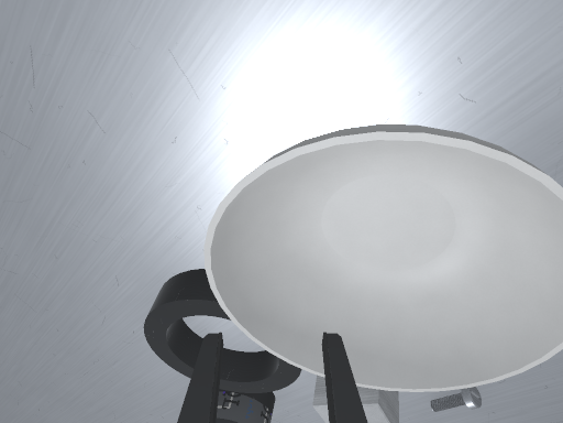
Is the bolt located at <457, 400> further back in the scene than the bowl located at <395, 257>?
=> Yes.
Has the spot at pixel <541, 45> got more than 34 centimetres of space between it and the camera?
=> No.
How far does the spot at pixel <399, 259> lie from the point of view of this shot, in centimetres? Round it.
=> Approximately 23 centimetres.
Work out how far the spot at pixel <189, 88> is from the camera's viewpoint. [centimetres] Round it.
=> Approximately 20 centimetres.
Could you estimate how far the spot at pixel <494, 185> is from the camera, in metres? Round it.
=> Approximately 0.18 metres.
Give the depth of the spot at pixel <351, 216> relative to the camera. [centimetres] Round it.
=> Approximately 22 centimetres.
